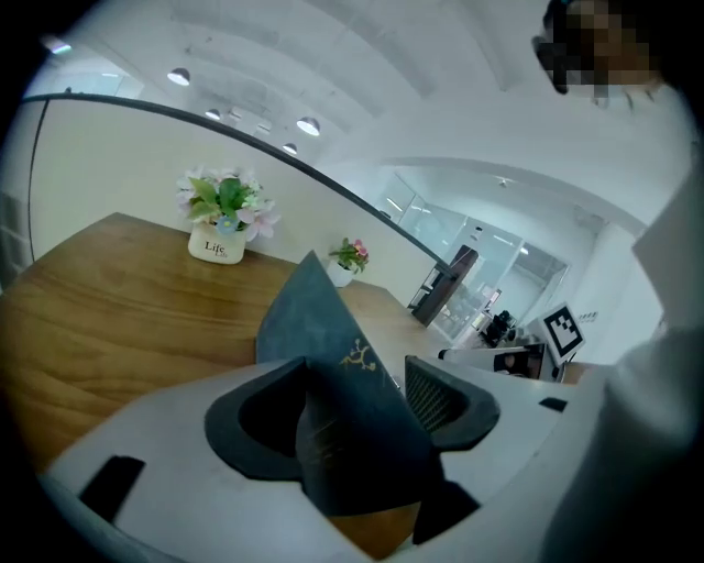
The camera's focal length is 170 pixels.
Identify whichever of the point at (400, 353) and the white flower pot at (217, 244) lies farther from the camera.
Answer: The point at (400, 353).
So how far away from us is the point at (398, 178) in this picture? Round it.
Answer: Approx. 341 cm.
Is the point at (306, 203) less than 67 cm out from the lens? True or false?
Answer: True.
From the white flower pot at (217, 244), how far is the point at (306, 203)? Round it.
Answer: Approx. 26 cm.
